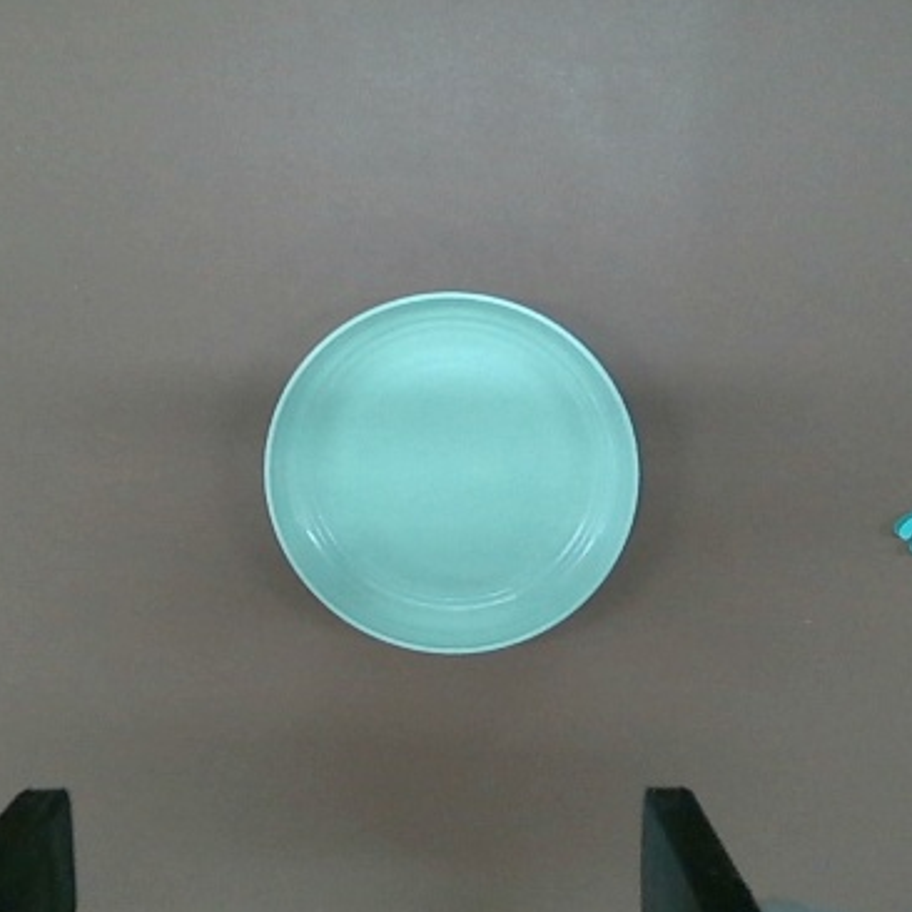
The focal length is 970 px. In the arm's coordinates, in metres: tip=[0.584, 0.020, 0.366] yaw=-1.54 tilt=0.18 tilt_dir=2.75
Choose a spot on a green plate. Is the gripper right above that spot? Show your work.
Green plate: pixel (449, 457)
Going straight down, the gripper lands at: (453, 386)
Offset right in the picture ≈ -0.002 m
Offset up in the picture ≈ -0.039 m
Picture right, in the arm's axes = (cos(yaw), sin(yaw)) = (cos(-1.54), sin(-1.54)) = (0.031, -1.000)
Picture up, in the arm's axes = (-sin(yaw), cos(yaw)) = (1.000, 0.031)
Move = offset right × picture right + offset up × picture up = -0.002 × (0.031, -1.000) + (-0.039) × (1.000, 0.031) = (-0.039, 0.001) m
New position = tip + move = (0.584, 0.020) + (-0.039, 0.001) = (0.545, 0.021) m
Distance to move = √((-0.039)² + 0.001²) = 0.039 m
Lined up (within 0.02 m)? 0.039 ≥ 0.02, so no
